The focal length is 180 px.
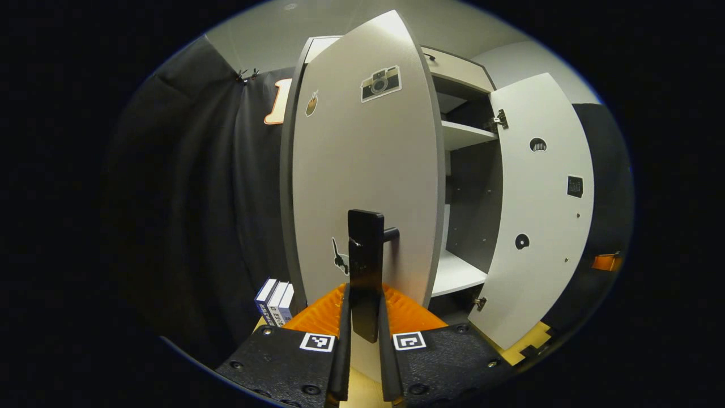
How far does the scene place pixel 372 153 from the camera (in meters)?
0.13

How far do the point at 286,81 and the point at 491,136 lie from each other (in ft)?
2.85

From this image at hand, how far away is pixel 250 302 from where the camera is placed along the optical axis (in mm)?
652

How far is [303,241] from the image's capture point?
0.25 metres

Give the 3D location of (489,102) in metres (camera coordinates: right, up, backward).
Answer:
(0.343, 0.318, -0.319)

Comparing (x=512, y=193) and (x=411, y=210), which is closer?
(x=411, y=210)

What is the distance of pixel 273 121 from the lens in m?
0.63

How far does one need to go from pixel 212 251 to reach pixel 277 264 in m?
0.31

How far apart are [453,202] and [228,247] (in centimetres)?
92.0

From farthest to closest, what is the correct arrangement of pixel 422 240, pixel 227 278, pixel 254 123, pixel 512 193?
pixel 254 123, pixel 227 278, pixel 512 193, pixel 422 240

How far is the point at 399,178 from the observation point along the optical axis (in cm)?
12.2

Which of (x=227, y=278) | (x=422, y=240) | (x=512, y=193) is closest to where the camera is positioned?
(x=422, y=240)

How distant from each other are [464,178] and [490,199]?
5.67 inches

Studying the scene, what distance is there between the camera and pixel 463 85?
0.29 metres

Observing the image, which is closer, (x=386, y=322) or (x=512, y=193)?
(x=386, y=322)

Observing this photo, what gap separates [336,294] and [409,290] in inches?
2.16

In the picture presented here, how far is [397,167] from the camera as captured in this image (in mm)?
122

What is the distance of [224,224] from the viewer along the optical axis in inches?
23.24

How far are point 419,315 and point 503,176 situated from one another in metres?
0.44

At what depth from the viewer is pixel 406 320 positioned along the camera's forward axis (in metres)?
0.08

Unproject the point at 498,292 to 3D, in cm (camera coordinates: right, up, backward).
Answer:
(35.8, -25.6, -32.5)

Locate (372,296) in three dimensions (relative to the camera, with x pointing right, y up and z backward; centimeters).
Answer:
(0.7, -6.5, -10.4)

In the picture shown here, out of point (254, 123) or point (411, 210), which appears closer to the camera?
point (411, 210)
